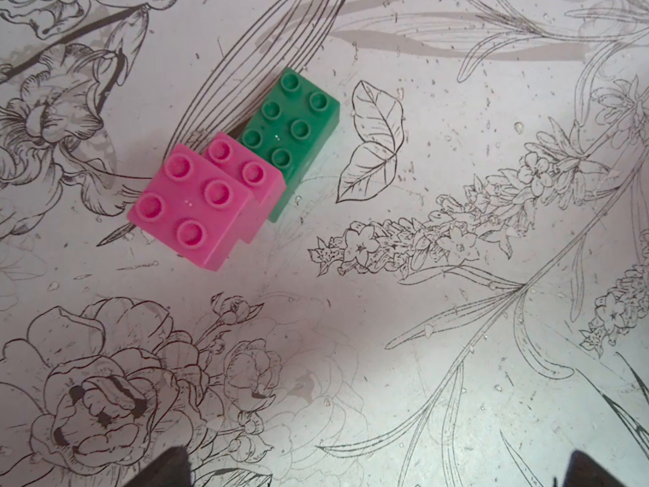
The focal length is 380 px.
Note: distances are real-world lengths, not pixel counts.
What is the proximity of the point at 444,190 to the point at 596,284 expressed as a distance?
0.100 metres

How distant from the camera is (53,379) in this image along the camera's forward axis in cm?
19.3

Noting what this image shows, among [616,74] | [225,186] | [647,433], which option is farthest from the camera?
[616,74]

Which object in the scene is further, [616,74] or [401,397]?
[616,74]

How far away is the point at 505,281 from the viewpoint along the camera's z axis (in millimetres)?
194

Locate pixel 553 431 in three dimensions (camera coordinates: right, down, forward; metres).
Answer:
(0.122, 0.093, 0.181)

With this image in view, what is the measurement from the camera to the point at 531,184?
20.1 cm

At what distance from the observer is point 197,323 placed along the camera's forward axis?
0.195 metres

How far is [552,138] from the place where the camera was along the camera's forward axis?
0.205 metres

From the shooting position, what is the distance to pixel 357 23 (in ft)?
0.714

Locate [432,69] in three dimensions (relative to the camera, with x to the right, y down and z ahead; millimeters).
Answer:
(63, -94, 213)

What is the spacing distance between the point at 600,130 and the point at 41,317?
31.1 centimetres

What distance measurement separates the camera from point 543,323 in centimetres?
19.0

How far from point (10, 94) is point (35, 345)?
0.387ft

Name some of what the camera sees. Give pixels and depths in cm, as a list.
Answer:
- green brick (294, 122): 18.4 cm

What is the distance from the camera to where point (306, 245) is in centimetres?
20.0

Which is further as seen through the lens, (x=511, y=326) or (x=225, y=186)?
(x=511, y=326)

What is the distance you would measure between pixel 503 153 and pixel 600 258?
0.258ft
